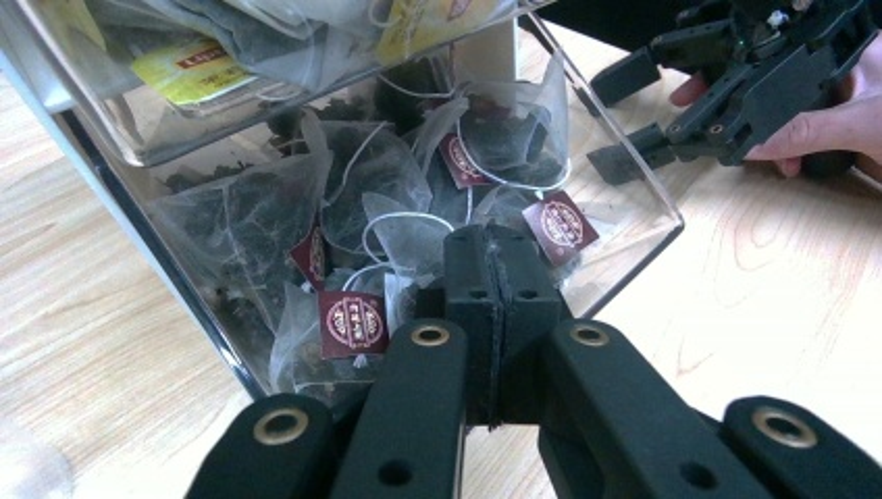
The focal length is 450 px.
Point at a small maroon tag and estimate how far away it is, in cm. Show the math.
Location: (348, 319)
Endpoints: (350, 291), (356, 353)
Span in the image = √((356 − 350)² + (353 − 291)²) = 62 px
Real span ≈ 1.3 cm
Depth = focal length × real span / span in the image = 450 × 1.3 / 62 = 9.4 cm
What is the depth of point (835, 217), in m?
0.250
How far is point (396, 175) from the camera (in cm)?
12.1
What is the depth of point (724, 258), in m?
0.230
